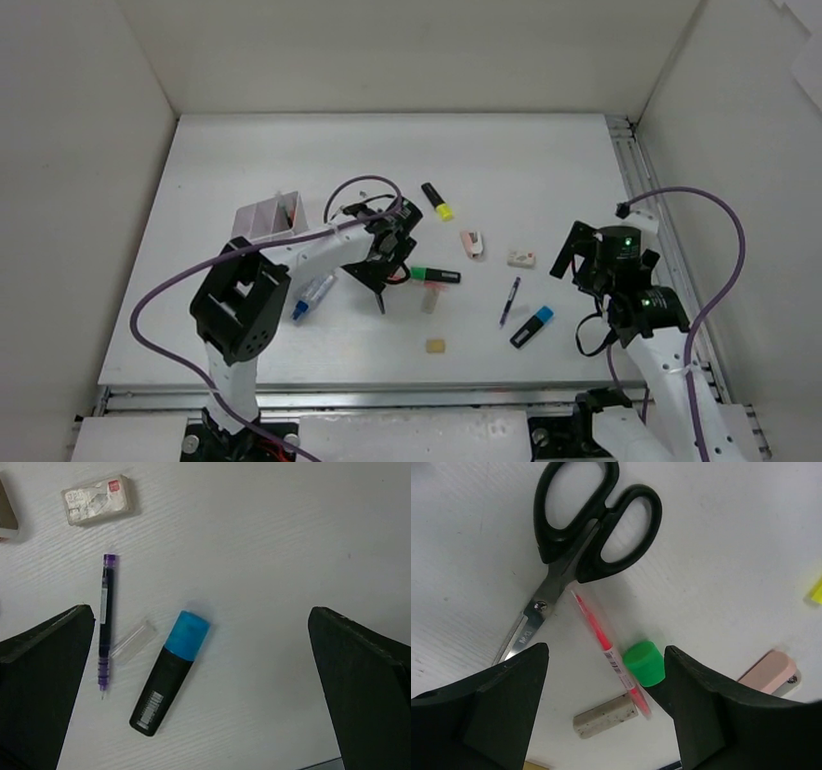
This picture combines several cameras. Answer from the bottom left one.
gap between jaw tips and the blue cap near <188, 635> (cm)? Reply in plain English.
Approximately 14.0 centimeters.
